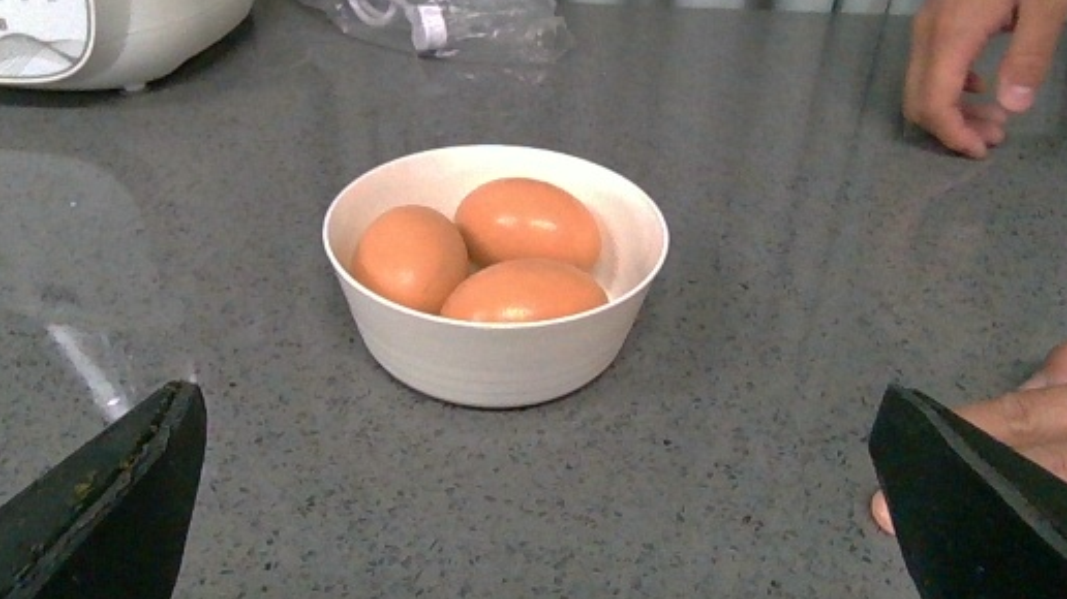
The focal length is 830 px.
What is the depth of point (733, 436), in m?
0.263
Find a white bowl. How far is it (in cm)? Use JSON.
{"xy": [478, 364], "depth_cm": 25.0}
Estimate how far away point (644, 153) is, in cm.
44.3
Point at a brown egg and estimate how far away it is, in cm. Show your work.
Position in the image: (532, 288)
Opposite edges: (455, 290), (602, 290)
Size in pixels = 602 - 455 = 147 px
Real size ≈ 4.8 cm
Depth = focal length × real size / size in pixels = 830 × 4.8 / 147 = 27.1 cm
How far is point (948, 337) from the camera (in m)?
0.307
